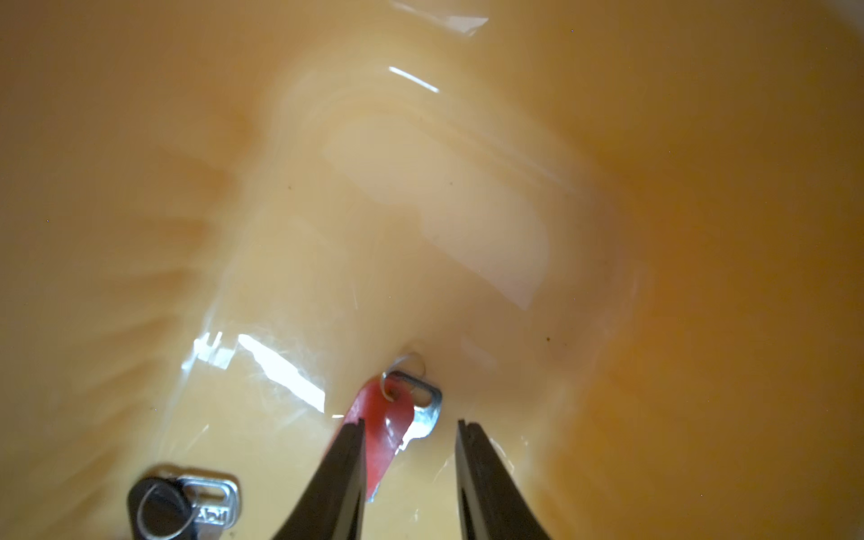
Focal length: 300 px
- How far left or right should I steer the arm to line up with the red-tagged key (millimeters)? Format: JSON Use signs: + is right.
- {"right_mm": -11}
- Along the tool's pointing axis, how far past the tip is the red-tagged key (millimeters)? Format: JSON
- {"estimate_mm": 8}
